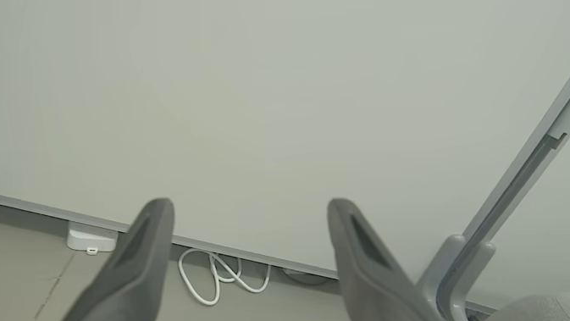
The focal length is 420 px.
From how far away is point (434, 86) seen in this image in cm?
71.8

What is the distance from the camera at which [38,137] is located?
680mm

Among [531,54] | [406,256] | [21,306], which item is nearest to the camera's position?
[21,306]

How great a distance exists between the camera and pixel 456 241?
0.876 metres

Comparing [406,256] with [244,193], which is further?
[406,256]

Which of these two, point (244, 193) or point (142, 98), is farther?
point (244, 193)

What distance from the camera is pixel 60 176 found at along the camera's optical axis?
28.18 inches

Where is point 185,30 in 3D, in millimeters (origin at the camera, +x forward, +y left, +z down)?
(632, 150, -198)

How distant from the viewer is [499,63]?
2.336ft

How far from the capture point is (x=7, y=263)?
0.690 meters

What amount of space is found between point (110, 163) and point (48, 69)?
180 mm

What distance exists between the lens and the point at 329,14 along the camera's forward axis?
64.6cm

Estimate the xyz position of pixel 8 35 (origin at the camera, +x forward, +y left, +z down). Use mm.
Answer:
(605, 414, -188)

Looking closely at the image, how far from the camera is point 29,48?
617 millimetres

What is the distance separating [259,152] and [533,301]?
48.0cm

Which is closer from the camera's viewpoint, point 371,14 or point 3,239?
point 371,14

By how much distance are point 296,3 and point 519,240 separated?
27.23 inches

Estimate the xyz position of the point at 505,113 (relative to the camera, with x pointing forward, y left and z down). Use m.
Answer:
(0.756, -0.391, -0.082)

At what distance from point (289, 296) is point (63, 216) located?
18.96 inches

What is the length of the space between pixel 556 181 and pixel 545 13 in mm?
341

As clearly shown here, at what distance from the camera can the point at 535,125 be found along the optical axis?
2.544ft

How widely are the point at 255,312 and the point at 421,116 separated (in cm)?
48.4

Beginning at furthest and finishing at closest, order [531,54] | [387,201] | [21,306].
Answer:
[387,201]
[531,54]
[21,306]
